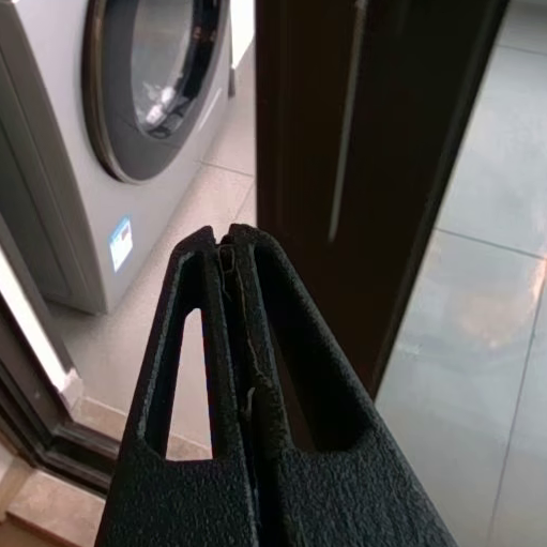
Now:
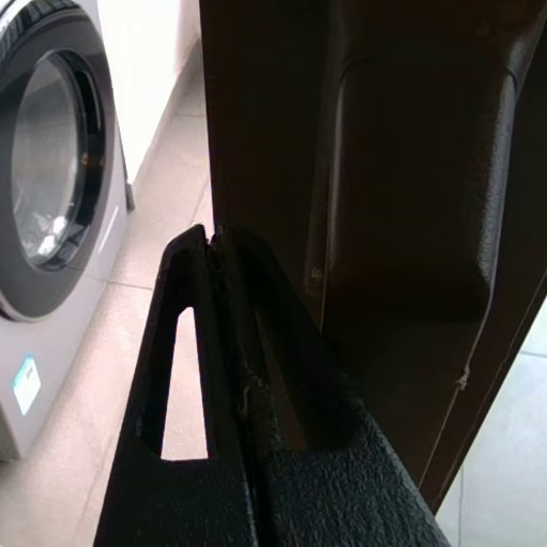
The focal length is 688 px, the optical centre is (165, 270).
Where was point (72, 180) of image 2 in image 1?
[183, 53]
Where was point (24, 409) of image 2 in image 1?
[115, 266]
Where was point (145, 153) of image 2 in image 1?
[250, 42]
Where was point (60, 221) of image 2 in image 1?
[168, 91]
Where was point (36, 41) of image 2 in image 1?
out of view
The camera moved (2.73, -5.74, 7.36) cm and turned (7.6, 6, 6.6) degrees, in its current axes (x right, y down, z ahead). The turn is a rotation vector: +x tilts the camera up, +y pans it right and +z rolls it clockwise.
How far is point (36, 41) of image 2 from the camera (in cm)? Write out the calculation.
Match in image 1: out of view, so can't triangulate
Depth ~ 96.0 cm
